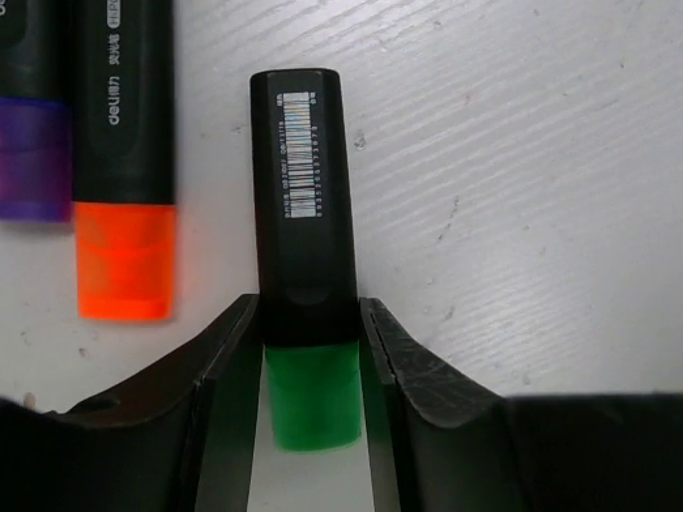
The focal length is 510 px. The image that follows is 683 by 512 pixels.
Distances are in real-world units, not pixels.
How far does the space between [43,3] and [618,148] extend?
16.0 centimetres

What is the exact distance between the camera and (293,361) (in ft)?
0.448

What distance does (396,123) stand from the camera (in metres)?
0.145

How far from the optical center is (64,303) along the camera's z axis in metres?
0.152

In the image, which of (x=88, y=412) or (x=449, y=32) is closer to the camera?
(x=88, y=412)

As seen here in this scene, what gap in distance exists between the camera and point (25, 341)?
154 millimetres

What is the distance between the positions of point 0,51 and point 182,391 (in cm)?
10.5

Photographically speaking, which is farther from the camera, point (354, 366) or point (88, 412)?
point (354, 366)

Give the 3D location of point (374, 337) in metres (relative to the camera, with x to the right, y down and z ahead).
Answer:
(0.007, 0.017, 0.109)

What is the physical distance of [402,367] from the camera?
0.091 m

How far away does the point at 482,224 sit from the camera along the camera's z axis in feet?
0.493

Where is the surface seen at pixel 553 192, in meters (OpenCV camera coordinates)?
(0.061, -0.018, 0.149)

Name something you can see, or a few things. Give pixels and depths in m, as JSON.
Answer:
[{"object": "purple-tipped marker", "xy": [12, 88], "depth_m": 0.127}, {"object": "black green-tipped marker", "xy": [299, 179], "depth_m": 0.132}, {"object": "orange-tipped marker", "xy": [123, 127], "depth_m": 0.130}]

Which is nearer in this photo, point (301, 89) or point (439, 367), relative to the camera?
point (439, 367)

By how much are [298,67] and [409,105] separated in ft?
0.108

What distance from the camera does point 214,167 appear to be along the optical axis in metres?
0.146

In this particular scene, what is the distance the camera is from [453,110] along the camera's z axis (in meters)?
0.145

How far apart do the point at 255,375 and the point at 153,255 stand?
0.140 feet
